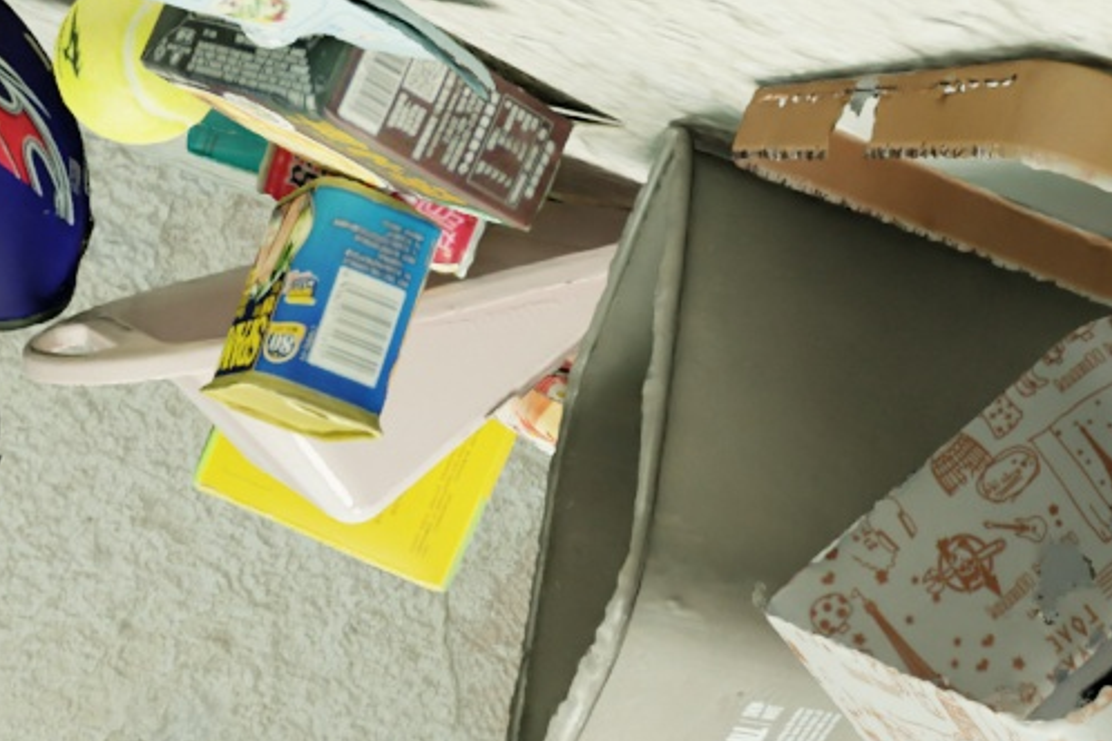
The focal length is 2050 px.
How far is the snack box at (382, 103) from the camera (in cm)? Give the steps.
Edges: (144, 45), (557, 167)
Physical size ≈ 15.0 cm
Apparent size = √((557 − 144)² + (167 − 45)²) = 431 px
Depth = focal length × physical size ÷ apparent size = 2050 × 15.0 ÷ 431 = 71.3 cm
